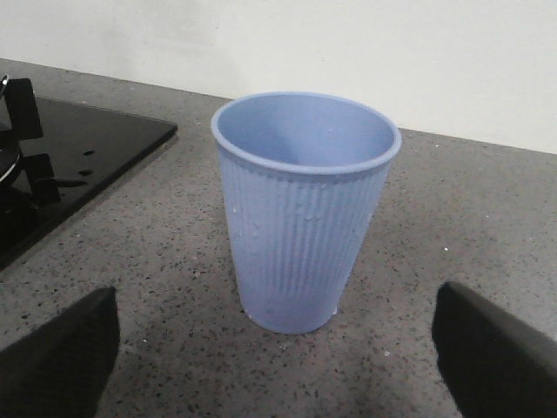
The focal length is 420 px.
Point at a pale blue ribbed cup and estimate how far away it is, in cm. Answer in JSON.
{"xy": [306, 157], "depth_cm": 22.2}
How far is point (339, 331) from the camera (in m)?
0.23
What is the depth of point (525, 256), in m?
0.29
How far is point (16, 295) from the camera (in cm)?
23.5
